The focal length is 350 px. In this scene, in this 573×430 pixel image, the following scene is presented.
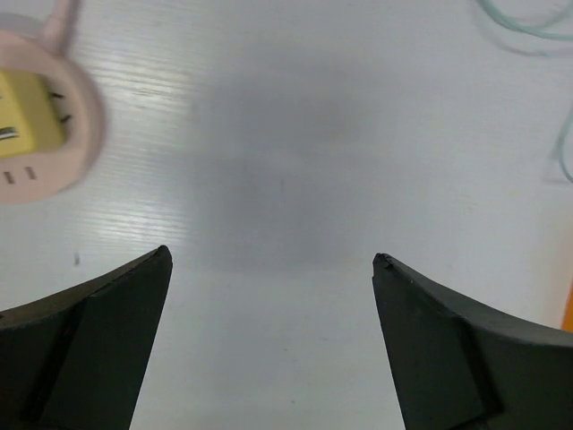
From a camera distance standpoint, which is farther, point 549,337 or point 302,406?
point 302,406

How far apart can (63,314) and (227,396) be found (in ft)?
0.96

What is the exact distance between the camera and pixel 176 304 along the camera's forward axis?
292 mm

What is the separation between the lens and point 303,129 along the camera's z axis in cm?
26.8

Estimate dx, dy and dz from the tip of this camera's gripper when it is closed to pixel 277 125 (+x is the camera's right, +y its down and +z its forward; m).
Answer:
(0.000, -0.086, 0.114)

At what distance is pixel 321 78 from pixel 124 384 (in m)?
0.23

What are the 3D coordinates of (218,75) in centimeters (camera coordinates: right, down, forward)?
(-4.6, -9.9, 24.4)

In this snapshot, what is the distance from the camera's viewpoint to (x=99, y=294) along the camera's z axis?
0.309 ft

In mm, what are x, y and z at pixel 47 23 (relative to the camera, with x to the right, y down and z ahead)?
(-147, -119, 214)

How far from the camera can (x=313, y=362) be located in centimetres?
34.2

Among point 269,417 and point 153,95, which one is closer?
point 153,95

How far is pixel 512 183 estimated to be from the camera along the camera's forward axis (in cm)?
32.5

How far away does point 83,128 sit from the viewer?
21.3 centimetres

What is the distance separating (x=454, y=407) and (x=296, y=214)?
0.717 ft

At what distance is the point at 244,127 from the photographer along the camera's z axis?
25.9 centimetres

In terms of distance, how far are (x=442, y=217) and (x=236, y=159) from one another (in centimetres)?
19.4

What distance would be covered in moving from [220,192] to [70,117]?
10.8 centimetres

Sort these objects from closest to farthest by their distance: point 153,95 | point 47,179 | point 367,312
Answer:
1. point 47,179
2. point 153,95
3. point 367,312

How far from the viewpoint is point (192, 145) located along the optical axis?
0.837ft

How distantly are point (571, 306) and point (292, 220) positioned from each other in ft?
1.13

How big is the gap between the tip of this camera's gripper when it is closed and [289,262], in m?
0.15

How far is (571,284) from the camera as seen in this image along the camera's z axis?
384 mm

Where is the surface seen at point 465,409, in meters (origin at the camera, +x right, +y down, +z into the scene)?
(0.038, 0.040, 0.073)

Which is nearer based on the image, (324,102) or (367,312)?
(324,102)

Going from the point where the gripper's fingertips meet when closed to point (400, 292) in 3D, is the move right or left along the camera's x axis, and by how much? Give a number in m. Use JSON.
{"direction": "right", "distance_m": 0.043}

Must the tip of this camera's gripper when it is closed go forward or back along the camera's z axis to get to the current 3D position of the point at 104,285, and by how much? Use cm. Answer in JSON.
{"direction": "back", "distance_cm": 4.8}

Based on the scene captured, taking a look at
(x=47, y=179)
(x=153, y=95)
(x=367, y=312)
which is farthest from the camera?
(x=367, y=312)
